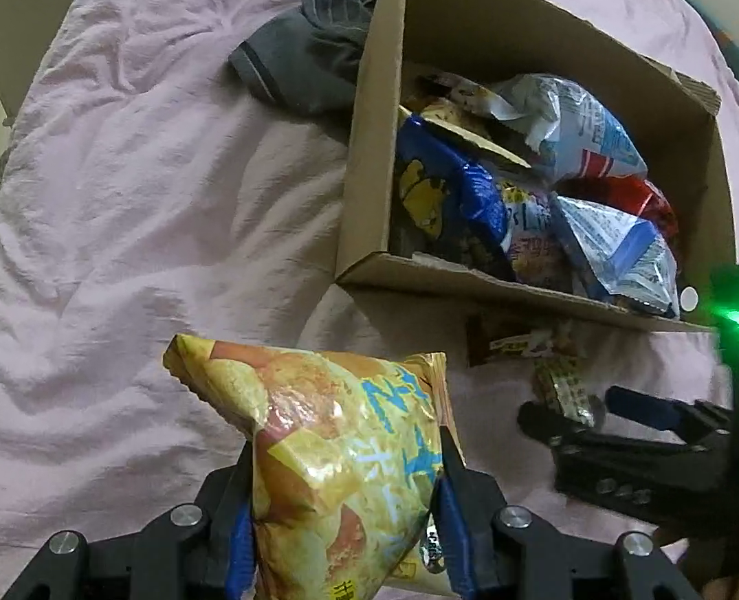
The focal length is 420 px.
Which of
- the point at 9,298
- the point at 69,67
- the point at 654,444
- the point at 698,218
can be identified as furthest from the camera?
the point at 698,218

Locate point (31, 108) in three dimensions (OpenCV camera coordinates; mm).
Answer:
(-249, -150, 218)

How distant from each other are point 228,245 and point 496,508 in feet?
0.68

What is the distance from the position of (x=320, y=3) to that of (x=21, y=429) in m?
0.40

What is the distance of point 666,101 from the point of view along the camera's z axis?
0.805ft

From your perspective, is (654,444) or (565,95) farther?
(565,95)

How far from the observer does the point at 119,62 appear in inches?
10.38

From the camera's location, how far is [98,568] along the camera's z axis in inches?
2.23

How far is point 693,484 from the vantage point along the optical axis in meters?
0.11

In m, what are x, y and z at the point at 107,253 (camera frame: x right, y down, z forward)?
(-0.149, -0.029, 0.209)

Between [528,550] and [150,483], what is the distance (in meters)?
0.17

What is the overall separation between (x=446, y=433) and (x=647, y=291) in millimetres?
154

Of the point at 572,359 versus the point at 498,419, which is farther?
the point at 572,359

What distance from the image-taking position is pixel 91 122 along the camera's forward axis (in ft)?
0.80

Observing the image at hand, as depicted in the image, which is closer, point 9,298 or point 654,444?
point 654,444

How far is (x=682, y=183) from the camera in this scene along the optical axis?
0.28 m

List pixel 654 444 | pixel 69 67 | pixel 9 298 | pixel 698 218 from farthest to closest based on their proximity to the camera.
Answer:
pixel 698 218 > pixel 69 67 > pixel 9 298 > pixel 654 444

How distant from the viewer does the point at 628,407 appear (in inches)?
9.25

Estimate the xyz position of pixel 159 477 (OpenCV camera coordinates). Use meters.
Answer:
(-0.099, 0.083, 0.170)

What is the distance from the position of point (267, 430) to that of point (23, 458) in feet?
0.55

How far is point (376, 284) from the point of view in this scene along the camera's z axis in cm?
23.3

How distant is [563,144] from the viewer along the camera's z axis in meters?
0.22

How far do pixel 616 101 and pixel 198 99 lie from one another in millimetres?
321
